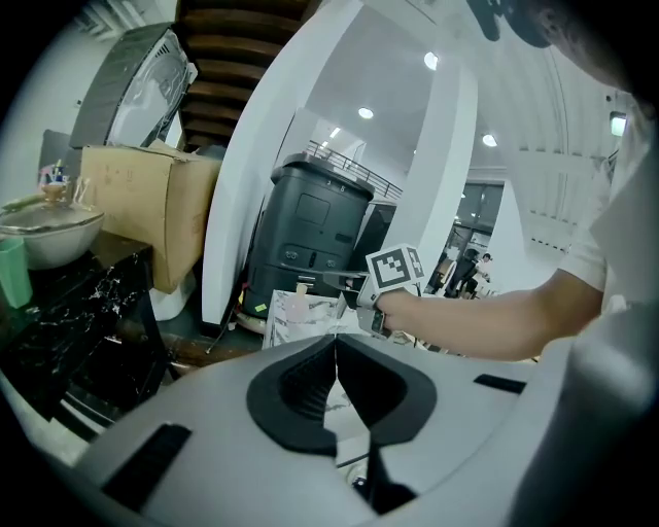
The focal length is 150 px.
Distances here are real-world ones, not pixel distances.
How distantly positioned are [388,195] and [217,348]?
7.472 meters

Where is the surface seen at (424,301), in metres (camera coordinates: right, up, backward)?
(0.147, -0.064, -0.222)

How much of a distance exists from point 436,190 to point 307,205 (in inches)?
24.07

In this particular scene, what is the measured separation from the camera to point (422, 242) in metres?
0.650

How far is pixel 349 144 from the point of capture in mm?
5050

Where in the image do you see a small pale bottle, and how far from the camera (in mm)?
[297, 306], 500 mm

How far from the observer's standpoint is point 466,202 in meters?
4.402

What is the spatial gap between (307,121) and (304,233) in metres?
1.528

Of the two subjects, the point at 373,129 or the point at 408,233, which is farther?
the point at 373,129

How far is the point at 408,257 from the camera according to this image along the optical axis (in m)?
0.222

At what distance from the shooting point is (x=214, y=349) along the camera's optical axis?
64.7 centimetres

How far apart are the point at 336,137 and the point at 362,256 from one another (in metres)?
5.761

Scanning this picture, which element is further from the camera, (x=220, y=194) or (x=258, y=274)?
(x=258, y=274)

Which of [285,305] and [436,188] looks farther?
[436,188]

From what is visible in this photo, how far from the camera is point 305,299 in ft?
1.703

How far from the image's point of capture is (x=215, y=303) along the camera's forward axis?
0.650 m

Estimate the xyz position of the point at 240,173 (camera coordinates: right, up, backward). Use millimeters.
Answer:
(-361, 345, -512)

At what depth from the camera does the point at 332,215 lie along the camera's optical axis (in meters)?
0.794
